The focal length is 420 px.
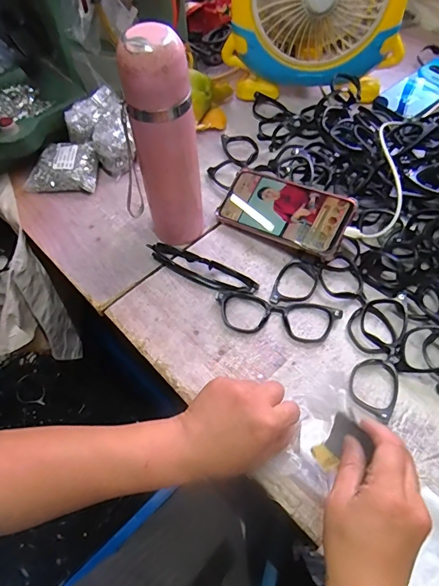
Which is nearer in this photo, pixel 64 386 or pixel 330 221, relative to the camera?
pixel 330 221

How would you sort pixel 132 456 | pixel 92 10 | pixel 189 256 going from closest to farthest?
pixel 132 456 < pixel 189 256 < pixel 92 10

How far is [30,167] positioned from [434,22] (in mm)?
791

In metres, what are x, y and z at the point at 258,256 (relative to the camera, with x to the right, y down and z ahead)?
(0.049, -0.046, 0.527)

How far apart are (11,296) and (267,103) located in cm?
49.6

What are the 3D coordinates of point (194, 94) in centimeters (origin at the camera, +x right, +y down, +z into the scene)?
(-3.7, -29.6, 62.5)

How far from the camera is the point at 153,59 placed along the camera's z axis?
34.7 centimetres

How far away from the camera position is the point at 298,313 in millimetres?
481

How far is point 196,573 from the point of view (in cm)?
50.3

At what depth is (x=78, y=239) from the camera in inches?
21.63

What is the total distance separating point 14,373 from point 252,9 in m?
0.799

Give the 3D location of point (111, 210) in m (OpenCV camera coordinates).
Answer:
(-0.149, -0.114, 0.581)

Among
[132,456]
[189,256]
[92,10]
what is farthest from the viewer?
[92,10]

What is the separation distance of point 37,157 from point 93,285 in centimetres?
23.8

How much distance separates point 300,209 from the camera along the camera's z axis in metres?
0.512

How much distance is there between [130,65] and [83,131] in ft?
0.890

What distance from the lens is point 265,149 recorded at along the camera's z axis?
2.087ft

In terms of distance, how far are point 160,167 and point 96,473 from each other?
29.1cm

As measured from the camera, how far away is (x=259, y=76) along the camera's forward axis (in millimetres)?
700

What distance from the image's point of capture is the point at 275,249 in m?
0.528

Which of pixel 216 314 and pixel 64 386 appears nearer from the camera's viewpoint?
pixel 216 314

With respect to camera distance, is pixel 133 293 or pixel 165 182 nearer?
pixel 165 182

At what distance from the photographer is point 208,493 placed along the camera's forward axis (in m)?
0.606
